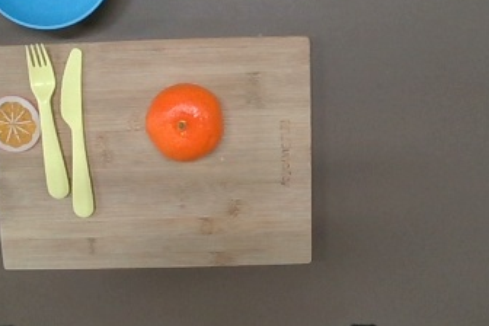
Can I get the width of the orange @ x=184, y=125? No need to be exact. Tell me briefly.
=> 73 mm, roughly.
Straight-line distance, the yellow knife @ x=72, y=89 to the orange @ x=184, y=125? No need to be exact. Tell me briefly.
=> ~130 mm
